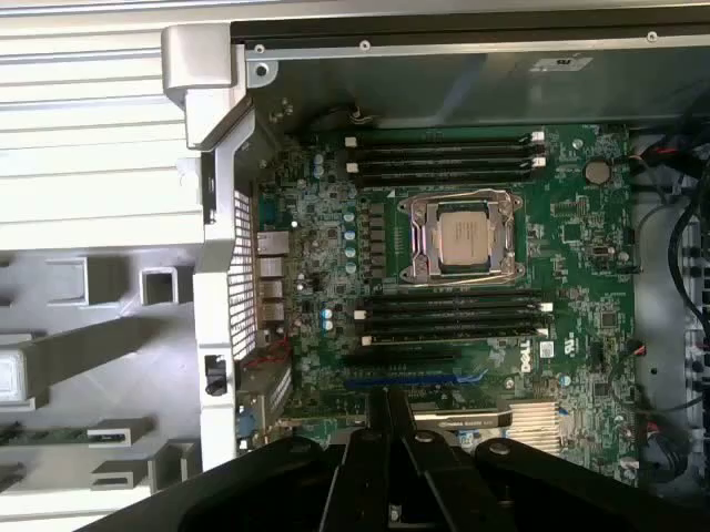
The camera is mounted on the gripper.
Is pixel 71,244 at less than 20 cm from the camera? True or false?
false
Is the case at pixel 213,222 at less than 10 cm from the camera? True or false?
false
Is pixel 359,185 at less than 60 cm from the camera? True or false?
true
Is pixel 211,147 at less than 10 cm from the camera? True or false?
false
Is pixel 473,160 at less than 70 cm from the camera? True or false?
true
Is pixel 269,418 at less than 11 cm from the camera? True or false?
false
